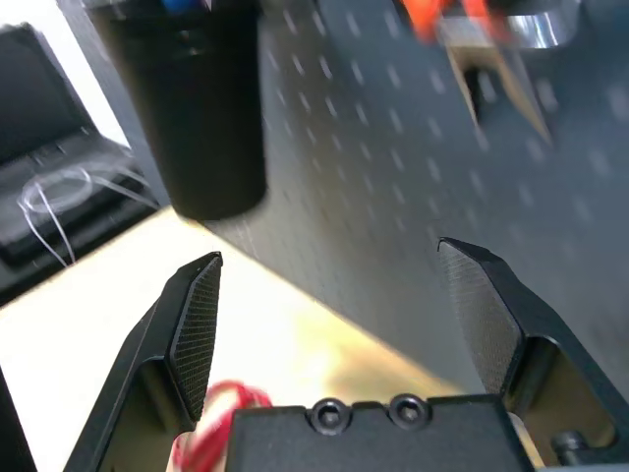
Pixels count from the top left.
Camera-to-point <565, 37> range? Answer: Approx. 12.6 cm
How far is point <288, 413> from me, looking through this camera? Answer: Approx. 6.3 cm
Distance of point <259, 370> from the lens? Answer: Approx. 35.0 cm
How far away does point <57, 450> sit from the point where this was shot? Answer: Approx. 31.1 cm
